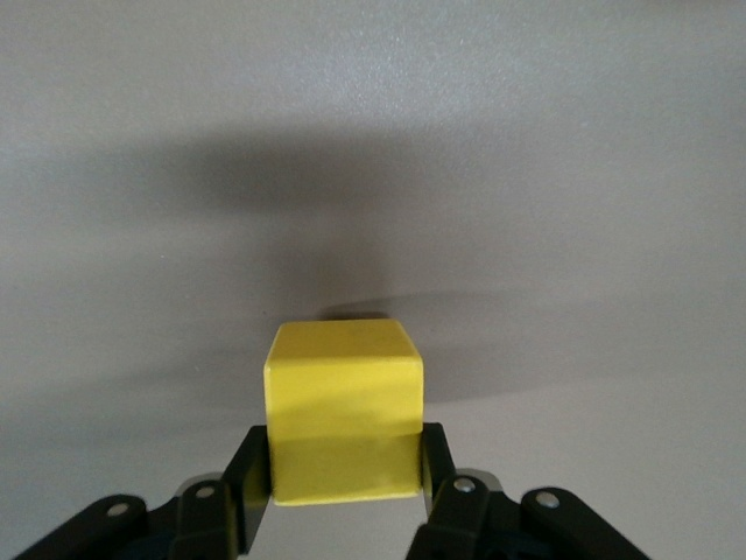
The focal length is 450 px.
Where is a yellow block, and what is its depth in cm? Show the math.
Pixel: (343, 379)
Edge pixels: (267, 414), (423, 408)
Apparent span = sqrt((423 - 267)^2 + (414 - 408)^2) = 156 px
Real span ≈ 4.8 cm
Depth = focal length * real span / apparent span = 450 * 4.8 / 156 = 13.8 cm
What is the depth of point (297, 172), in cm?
18.3
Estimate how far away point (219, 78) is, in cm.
17.1
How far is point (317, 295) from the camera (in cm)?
20.1
